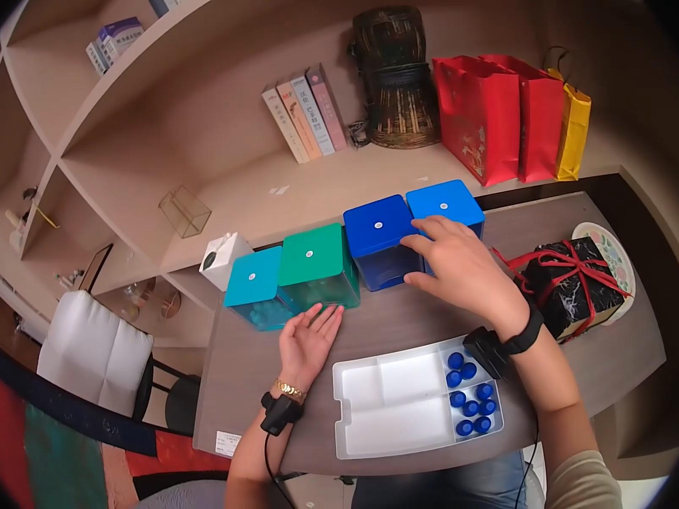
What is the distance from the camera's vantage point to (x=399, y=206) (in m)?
0.470

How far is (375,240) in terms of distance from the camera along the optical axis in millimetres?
443

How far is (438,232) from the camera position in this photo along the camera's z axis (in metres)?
0.307

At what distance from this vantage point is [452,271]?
0.861ft

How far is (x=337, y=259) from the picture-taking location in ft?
1.446

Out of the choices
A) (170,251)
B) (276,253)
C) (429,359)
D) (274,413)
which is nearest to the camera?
(274,413)

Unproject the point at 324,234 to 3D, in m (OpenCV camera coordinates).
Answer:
(-0.028, -0.038, 0.486)

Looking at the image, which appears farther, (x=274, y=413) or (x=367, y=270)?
(x=367, y=270)

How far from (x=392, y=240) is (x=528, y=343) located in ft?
0.899

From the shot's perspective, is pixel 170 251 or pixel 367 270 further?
pixel 170 251

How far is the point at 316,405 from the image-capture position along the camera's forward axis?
1.219 ft

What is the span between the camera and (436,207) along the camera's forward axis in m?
0.438

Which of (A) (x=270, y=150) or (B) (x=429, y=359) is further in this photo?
(A) (x=270, y=150)

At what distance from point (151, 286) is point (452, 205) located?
142.5cm

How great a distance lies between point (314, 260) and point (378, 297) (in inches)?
5.98

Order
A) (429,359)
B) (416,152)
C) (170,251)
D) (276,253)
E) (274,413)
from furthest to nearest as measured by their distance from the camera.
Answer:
1. (170,251)
2. (416,152)
3. (276,253)
4. (429,359)
5. (274,413)

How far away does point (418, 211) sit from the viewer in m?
0.447

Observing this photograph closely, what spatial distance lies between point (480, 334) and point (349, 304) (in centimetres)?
27.8

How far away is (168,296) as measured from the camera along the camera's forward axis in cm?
135.0

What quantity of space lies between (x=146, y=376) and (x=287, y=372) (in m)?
0.642

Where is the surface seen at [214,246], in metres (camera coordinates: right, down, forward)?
(-0.309, -0.020, 0.600)

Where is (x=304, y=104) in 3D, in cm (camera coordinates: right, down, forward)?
(-9.6, -42.0, 64.4)

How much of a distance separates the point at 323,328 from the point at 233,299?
0.178m
